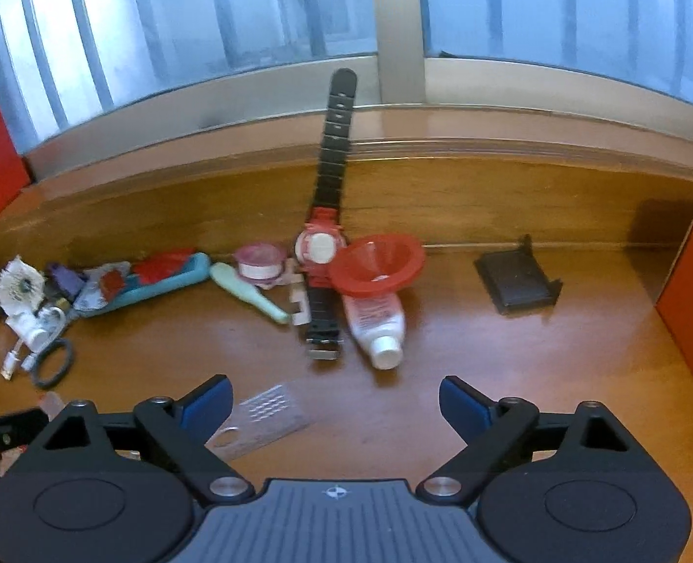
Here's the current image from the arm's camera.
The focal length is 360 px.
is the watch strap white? no, the strap is black
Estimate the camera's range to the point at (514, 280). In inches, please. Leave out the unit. 10.2
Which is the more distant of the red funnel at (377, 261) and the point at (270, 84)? point at (270, 84)
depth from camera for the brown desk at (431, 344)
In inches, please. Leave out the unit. 9.2
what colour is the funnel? red
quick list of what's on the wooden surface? watch, funnel, tube, tape roll, blister pack, cable, small clutter
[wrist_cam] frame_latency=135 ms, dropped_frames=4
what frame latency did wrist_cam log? 135 ms
